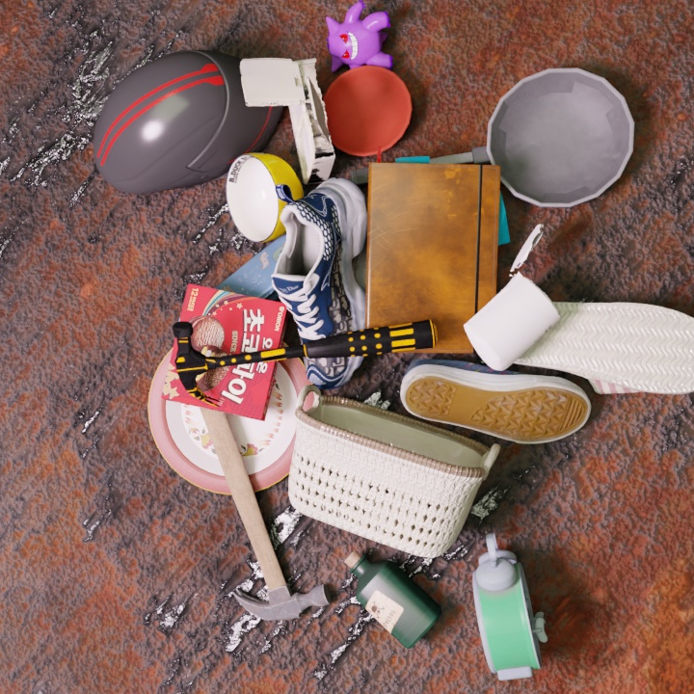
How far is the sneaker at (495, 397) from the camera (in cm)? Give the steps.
Edges: (399, 387), (588, 418)
Real size across the view ≈ 23.8 cm
Apparent size = sqrt((588 - 399)^2 + (418 - 387)^2) = 192 px
Focal length ≈ 880 px
Depth = focal length * real size / apparent size = 880 * 23.8 / 192 = 109.1 cm
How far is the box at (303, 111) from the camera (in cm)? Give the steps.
Edges: (277, 58), (304, 183)
Real size across the view ≈ 16.2 cm
Apparent size = sqrt((304 - 277)^2 + (183 - 58)^2) = 128 px
Depth = focal length * real size / apparent size = 880 * 16.2 / 128 = 111.4 cm
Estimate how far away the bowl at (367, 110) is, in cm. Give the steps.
Edges: (367, 65), (367, 156)
Real size across the view ≈ 12.2 cm
Apparent size = 156 - 65 = 91 px
Depth = focal length * real size / apparent size = 880 * 12.2 / 91 = 118.0 cm
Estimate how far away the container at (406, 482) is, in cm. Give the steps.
Edges: (294, 413), (488, 474)
Real size across the view ≈ 24.7 cm
Apparent size = sqrt((488 - 294)^2 + (474 - 413)^2) = 203 px
Depth = focal length * real size / apparent size = 880 * 24.7 / 203 = 107.1 cm
